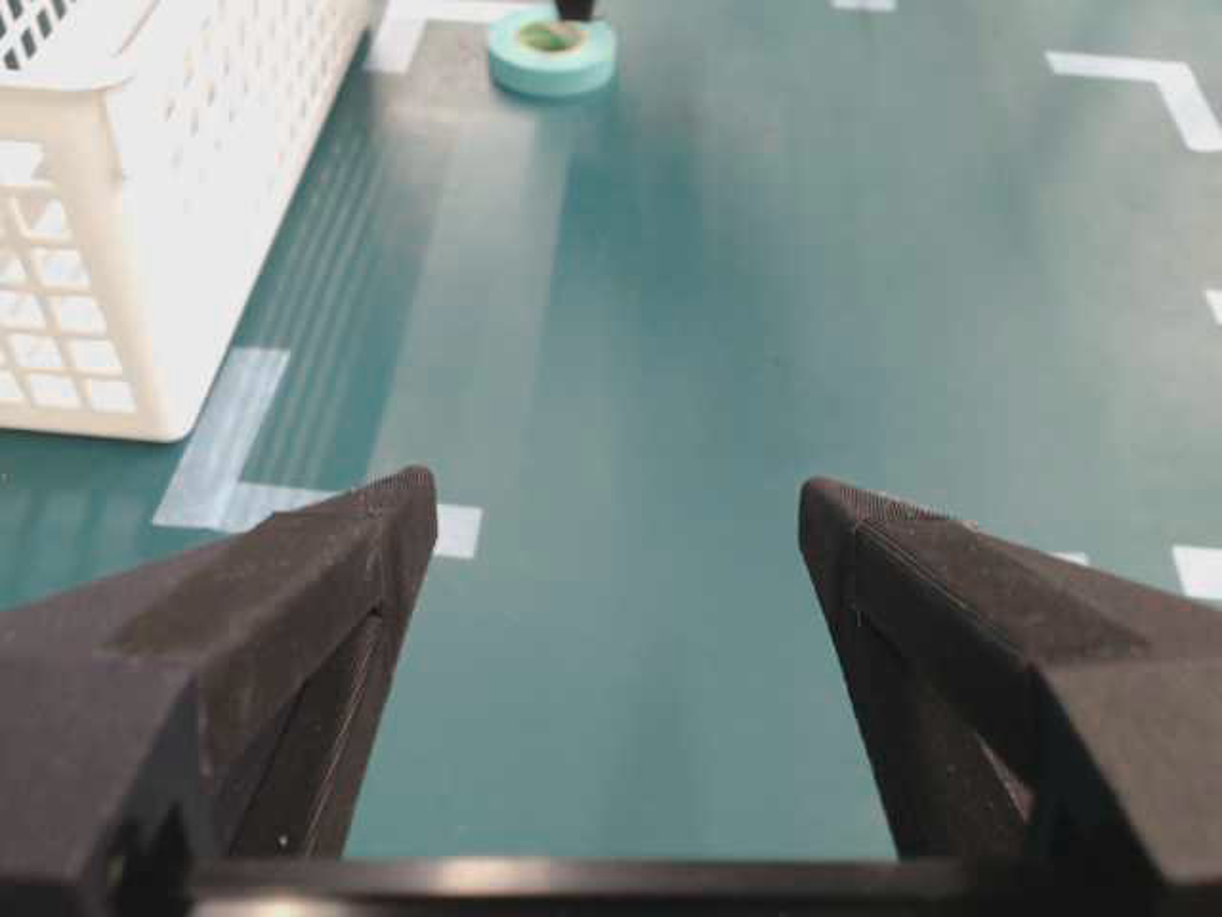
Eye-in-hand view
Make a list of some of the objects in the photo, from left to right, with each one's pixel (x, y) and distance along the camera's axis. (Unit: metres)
white plastic basket: [153, 153], 0.284 m
green tape roll: [535, 54], 0.487 m

